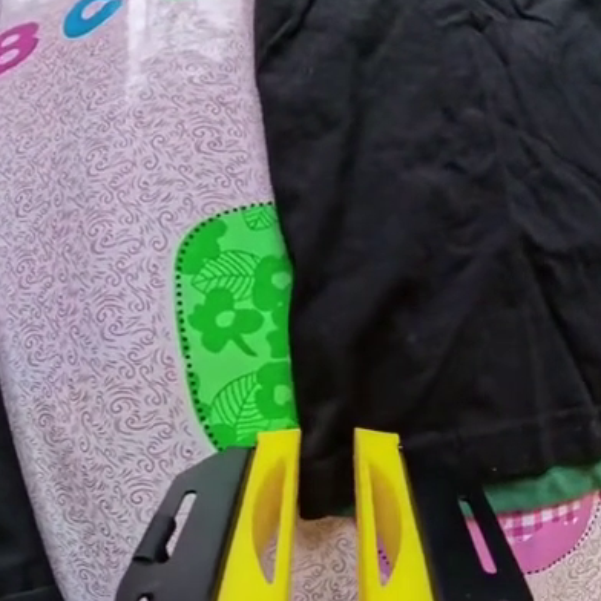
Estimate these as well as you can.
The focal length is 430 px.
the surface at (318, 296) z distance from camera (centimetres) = 19.3
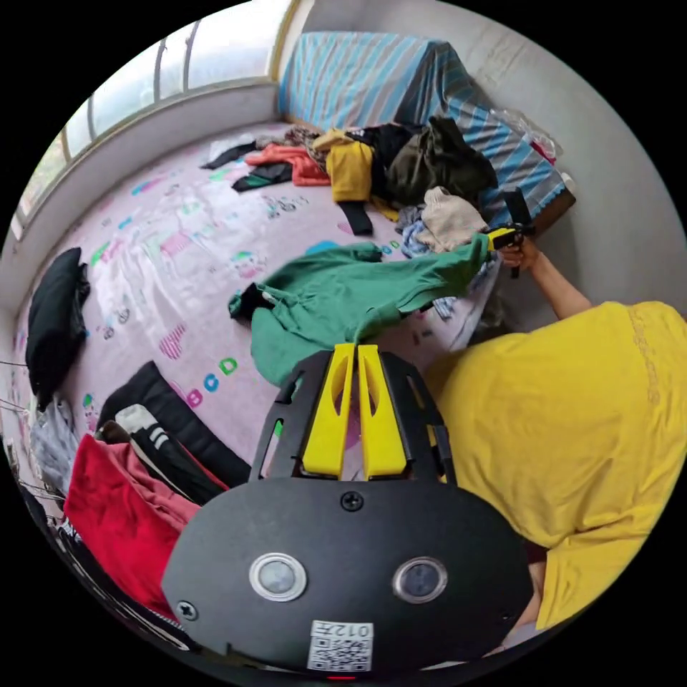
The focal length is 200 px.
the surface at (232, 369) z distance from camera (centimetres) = 43.2
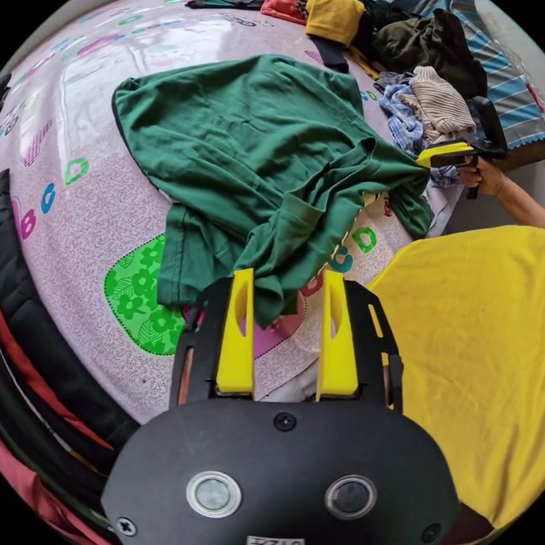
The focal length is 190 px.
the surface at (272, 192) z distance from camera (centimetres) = 23.7
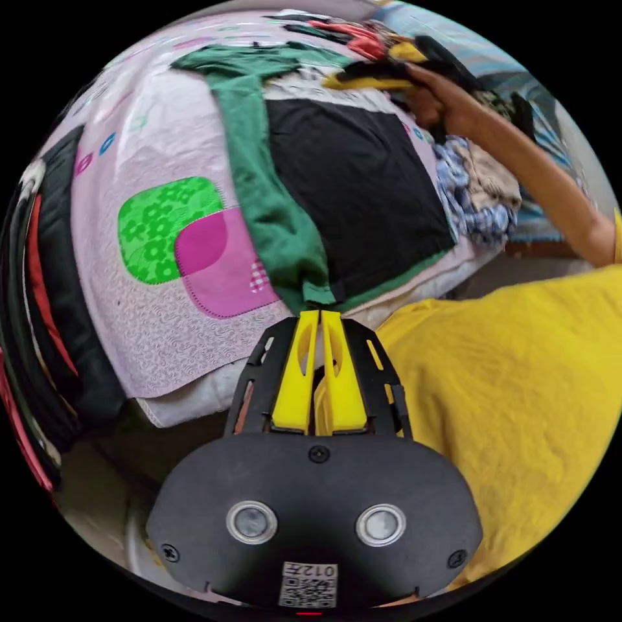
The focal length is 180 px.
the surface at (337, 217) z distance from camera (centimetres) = 24.1
